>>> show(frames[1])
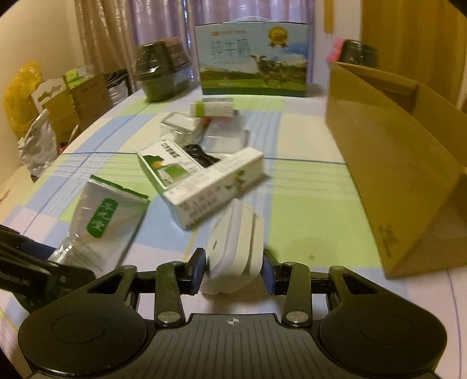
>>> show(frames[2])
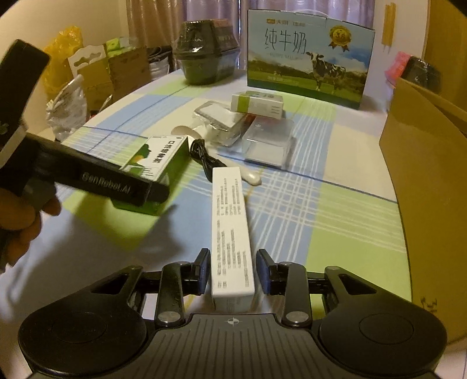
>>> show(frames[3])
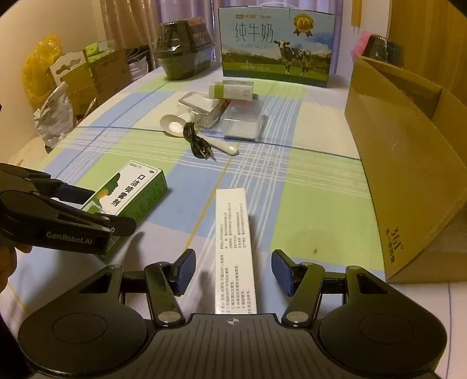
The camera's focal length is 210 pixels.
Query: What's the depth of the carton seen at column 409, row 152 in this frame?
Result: About 0.142 m.
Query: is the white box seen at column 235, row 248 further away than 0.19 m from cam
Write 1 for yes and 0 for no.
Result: 0
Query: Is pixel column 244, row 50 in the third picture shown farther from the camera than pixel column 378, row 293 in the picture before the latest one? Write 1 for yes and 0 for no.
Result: 1
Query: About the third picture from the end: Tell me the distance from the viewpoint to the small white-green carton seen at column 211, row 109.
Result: About 0.326 m.
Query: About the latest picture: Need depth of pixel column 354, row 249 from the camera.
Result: About 0.188 m.
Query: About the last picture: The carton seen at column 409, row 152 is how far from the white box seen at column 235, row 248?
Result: About 0.170 m.
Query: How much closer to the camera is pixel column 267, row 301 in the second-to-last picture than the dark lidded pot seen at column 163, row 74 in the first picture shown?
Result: 0.322 m.
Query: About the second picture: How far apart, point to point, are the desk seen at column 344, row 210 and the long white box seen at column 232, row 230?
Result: About 0.147 m.
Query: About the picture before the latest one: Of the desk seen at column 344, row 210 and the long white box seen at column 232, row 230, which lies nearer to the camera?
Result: The long white box.
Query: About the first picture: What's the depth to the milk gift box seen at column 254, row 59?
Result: About 0.441 m.
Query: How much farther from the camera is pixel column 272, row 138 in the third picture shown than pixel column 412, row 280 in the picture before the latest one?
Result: 0.171 m.
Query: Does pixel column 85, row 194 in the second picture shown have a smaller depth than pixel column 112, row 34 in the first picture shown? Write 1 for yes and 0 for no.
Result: 1
